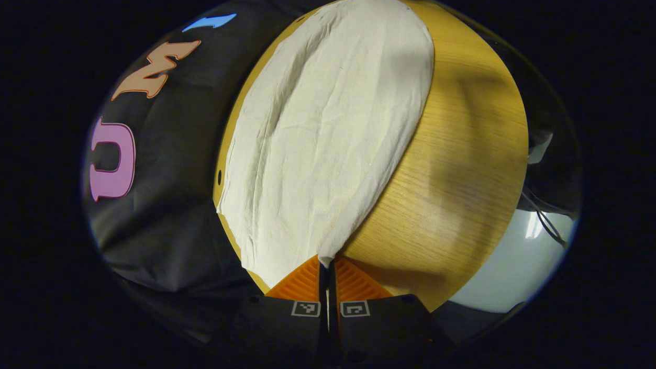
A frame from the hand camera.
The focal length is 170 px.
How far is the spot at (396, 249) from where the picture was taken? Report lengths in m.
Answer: about 0.103 m
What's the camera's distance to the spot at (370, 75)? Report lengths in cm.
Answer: about 11.6 cm
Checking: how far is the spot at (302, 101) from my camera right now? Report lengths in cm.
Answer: about 18.3 cm
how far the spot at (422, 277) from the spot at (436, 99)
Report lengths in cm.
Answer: about 14.1 cm
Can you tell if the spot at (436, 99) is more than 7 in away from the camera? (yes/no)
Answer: no
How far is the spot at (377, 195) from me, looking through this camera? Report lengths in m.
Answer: about 0.113 m
